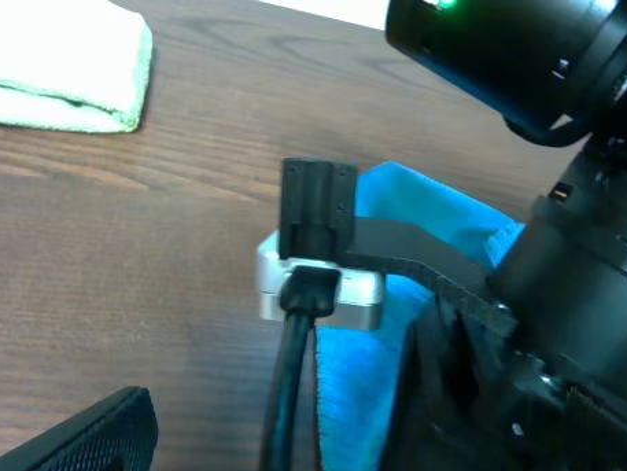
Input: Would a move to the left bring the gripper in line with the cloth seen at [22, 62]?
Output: Yep
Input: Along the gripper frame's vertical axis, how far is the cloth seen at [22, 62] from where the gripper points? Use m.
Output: A correction of 0.054 meters up.
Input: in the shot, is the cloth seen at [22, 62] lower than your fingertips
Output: Nope.
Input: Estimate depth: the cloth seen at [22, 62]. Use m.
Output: I'd say 0.290 meters.
